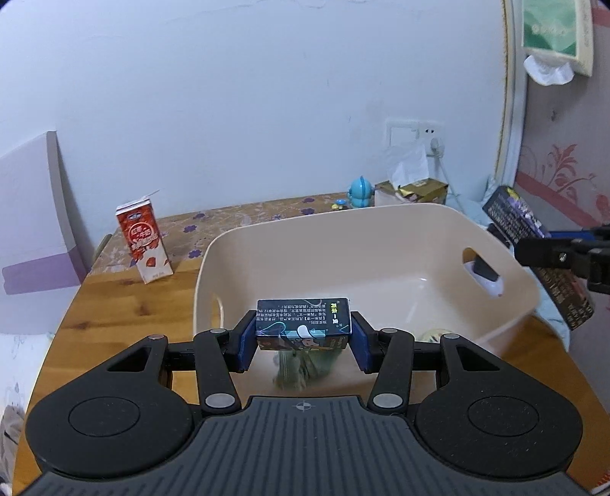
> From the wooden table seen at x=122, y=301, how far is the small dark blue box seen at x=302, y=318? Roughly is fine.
39 cm
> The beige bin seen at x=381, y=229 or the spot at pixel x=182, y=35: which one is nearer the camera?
the beige bin seen at x=381, y=229
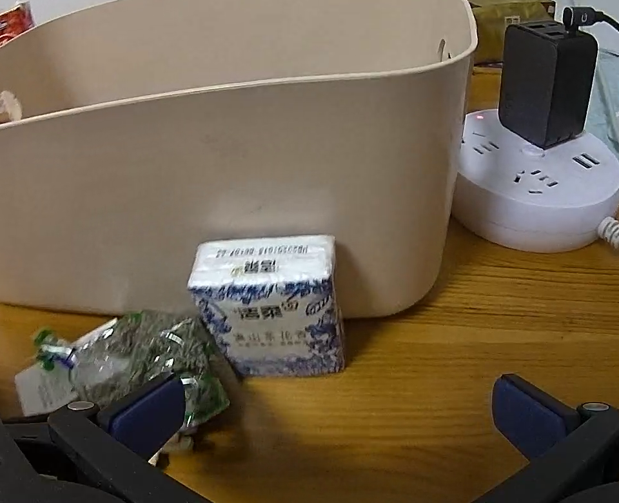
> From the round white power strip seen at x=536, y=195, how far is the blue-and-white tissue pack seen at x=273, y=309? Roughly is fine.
15 cm
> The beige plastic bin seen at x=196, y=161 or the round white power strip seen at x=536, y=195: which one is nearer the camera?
the beige plastic bin
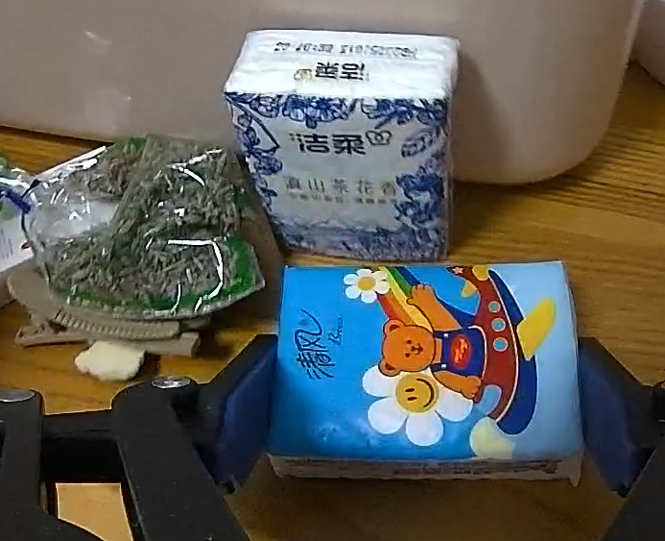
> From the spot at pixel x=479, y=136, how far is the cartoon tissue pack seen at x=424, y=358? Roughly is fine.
7 cm
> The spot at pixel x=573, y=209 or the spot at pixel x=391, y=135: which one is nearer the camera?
the spot at pixel x=391, y=135
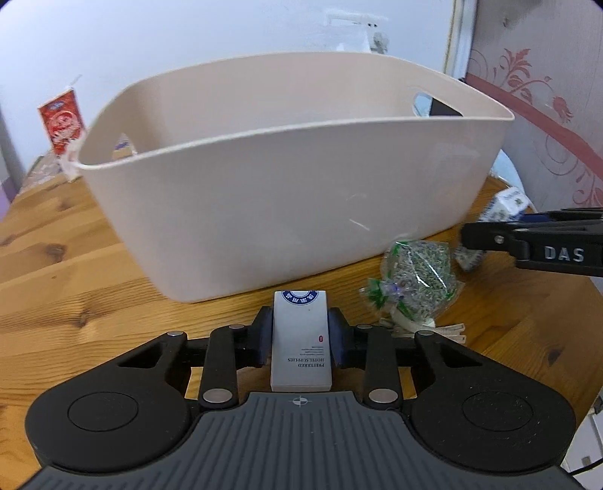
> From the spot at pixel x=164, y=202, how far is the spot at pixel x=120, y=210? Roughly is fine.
2 cm
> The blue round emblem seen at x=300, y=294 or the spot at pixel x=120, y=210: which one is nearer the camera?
the spot at pixel x=120, y=210
